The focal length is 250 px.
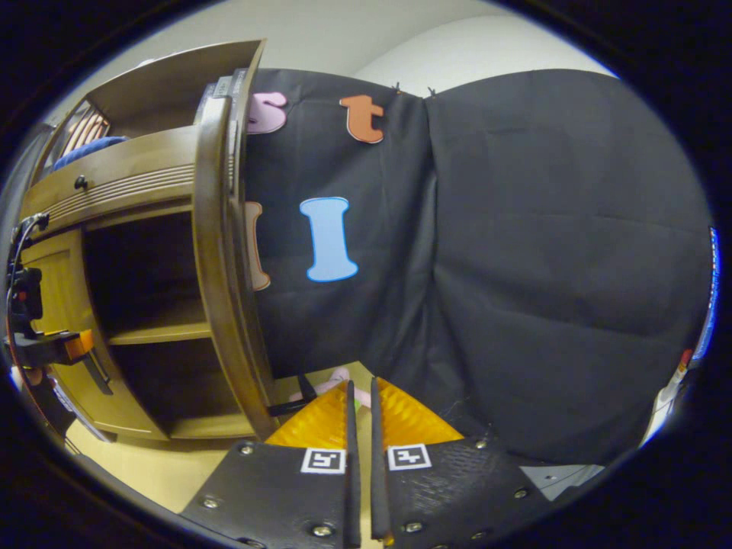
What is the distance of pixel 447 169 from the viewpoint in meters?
0.807

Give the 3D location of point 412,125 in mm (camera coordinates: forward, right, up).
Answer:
(825, 204, 703)

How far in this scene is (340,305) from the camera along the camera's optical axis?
2.734 feet

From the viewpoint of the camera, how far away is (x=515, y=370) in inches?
25.47

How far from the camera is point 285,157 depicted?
67.6 centimetres

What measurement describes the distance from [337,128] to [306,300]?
69.9cm

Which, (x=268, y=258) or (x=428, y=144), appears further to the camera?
(x=428, y=144)

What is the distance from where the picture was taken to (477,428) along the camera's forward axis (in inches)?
31.87

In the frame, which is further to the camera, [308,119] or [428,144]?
[428,144]

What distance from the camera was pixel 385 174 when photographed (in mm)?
822

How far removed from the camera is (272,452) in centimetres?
5.9

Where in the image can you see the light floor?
(155, 473)

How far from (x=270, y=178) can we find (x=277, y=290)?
0.411m

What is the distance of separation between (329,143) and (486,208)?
583 millimetres

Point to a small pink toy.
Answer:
[332, 383]

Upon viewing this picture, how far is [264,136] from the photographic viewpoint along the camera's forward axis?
0.636 metres

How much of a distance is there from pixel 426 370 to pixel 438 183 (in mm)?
938

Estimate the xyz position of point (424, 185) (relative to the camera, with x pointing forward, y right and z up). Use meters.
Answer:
(0.873, 0.229, 0.391)
